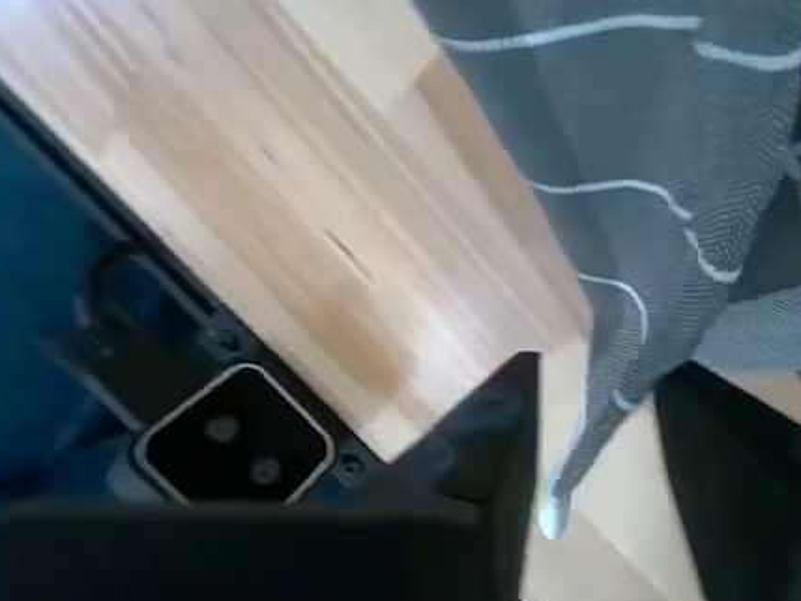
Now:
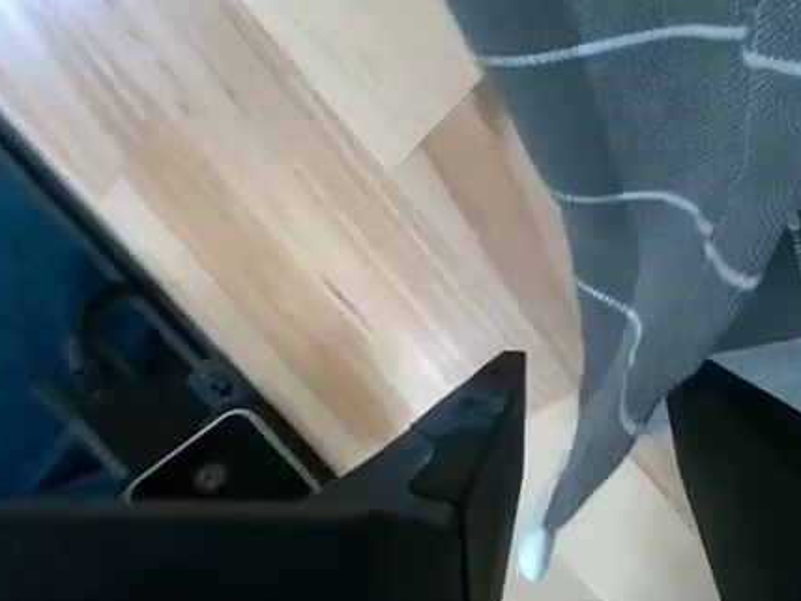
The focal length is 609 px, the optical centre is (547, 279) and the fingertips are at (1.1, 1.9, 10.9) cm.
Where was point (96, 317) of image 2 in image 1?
[104, 276]
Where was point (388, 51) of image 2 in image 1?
out of view
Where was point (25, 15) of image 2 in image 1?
out of view
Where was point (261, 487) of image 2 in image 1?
[274, 439]
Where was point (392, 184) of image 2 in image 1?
[388, 128]
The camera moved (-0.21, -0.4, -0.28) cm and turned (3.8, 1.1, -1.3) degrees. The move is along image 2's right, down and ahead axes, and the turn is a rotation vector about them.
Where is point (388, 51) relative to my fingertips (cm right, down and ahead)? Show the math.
Same point in image 1: out of view, so can't triangulate
Depth by eye ≈ 13.5 cm
Right of the camera = (x − centre x) × depth ÷ focal length = (388 − 547) × 13.5 ÷ 609 = -3.5 cm
Down from the camera = (y − centre y) × depth ÷ focal length = (51 − 279) × 13.5 ÷ 609 = -5.1 cm
Offset = (right, down, depth) − fingertips = (-3.5, -5.1, 13.5) − (1.1, 1.9, 10.9) = (-4.6, -7.0, 2.6) cm
Between the fingers? no
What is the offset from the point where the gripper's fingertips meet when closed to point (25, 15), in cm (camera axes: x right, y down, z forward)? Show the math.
Same point in image 1: out of view, so can't triangulate
Depth by eye ≈ 16.4 cm
Right of the camera ≈ -14.3 cm
Down from the camera ≈ -7.2 cm
Offset = (right, down, depth) − fingertips = (-14.3, -7.2, 16.4) − (1.1, 1.9, 10.9) = (-15.4, -9.1, 5.5) cm
Between the fingers? no
